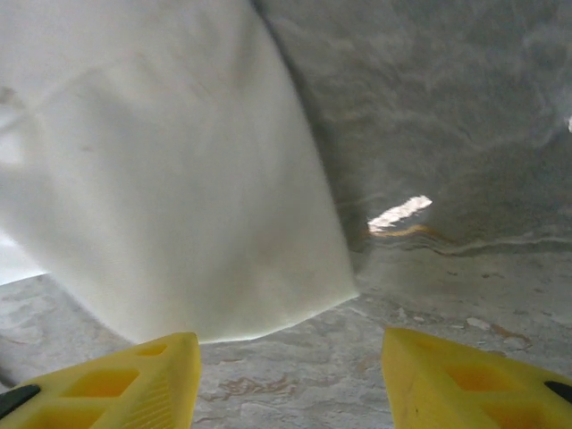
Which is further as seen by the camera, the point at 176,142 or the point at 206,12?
the point at 176,142

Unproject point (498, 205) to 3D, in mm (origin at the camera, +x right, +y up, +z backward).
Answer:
(48, 2, -79)

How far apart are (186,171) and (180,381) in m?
0.06

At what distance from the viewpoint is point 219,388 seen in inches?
7.08

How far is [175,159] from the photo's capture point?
0.333 feet

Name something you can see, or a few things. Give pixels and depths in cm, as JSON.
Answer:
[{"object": "cloth", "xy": [160, 179], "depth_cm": 10.5}]

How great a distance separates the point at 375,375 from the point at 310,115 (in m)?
0.10

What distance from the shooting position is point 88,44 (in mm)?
95

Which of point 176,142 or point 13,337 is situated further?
point 13,337

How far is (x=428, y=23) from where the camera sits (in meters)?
0.07

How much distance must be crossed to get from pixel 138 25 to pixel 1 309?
248 millimetres

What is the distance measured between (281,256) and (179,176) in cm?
3.9

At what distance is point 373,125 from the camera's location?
7.9cm

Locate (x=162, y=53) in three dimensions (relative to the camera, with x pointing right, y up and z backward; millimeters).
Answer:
(-32, 41, -88)

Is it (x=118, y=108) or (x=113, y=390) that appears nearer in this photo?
(x=113, y=390)

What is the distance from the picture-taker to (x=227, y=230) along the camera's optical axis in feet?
0.35

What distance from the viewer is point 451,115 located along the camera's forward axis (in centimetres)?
7.2

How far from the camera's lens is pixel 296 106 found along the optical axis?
0.273ft
